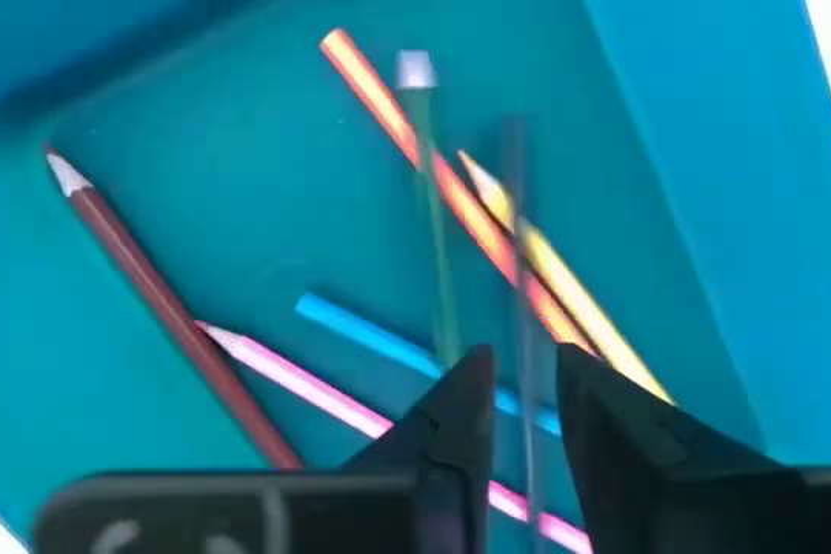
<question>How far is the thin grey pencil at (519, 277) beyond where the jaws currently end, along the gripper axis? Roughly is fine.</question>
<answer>~5 centimetres</answer>
